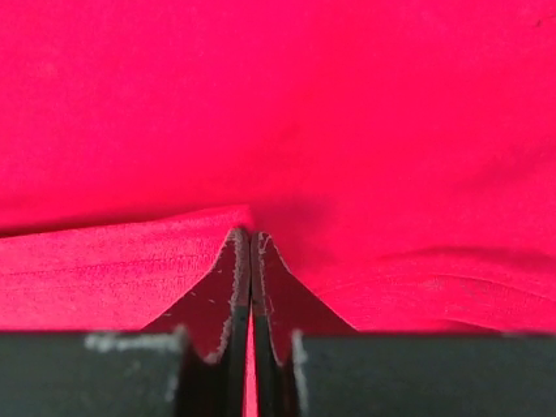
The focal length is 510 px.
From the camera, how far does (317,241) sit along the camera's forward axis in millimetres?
175

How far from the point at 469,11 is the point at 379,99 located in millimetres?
37

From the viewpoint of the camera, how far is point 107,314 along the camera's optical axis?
195 millimetres

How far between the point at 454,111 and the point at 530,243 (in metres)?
0.047

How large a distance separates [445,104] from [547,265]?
59mm

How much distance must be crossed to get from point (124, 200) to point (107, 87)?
41 mm

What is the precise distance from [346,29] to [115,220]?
107mm

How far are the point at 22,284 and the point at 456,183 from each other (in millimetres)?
163

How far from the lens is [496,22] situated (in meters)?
0.152

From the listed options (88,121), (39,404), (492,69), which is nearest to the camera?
(39,404)

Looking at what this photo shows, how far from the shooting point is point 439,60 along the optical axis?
0.517ft

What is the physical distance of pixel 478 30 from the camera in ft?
0.502

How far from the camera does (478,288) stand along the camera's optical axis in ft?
0.552

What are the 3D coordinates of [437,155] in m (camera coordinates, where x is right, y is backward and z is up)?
(0.051, -0.164, 0.017)

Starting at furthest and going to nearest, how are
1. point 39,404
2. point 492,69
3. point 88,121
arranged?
point 88,121 > point 492,69 > point 39,404

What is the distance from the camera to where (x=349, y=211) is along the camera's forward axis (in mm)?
172

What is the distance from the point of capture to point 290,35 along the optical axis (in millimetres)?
163

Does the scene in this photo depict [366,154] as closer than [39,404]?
No

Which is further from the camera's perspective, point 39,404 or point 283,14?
point 283,14

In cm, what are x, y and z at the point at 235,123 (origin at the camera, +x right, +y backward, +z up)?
(-1.5, -17.4, 2.9)

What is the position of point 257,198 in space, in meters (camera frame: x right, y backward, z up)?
(-0.007, -0.178, 0.004)

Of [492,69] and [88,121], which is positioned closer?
[492,69]

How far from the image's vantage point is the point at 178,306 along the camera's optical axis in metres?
0.092
